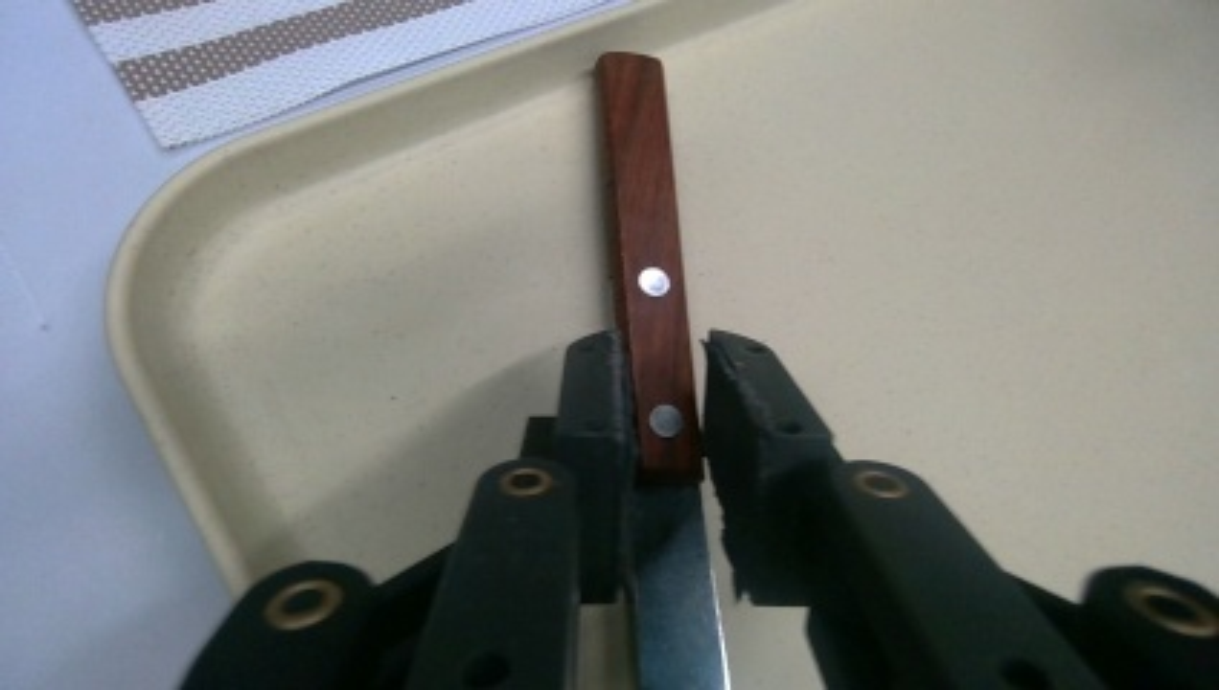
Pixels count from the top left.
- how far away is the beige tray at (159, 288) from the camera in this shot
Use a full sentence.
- Looking through the camera, the beige tray at (159, 288) is about 10.3 cm away.
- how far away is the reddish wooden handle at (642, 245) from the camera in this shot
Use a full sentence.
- Looking through the camera, the reddish wooden handle at (642, 245) is about 10.7 cm away.
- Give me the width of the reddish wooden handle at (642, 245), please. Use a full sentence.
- The physical width of the reddish wooden handle at (642, 245) comes out to 1.2 cm.
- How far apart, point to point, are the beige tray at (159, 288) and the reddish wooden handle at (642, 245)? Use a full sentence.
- The actual distance between the beige tray at (159, 288) and the reddish wooden handle at (642, 245) is close to 8.1 cm.
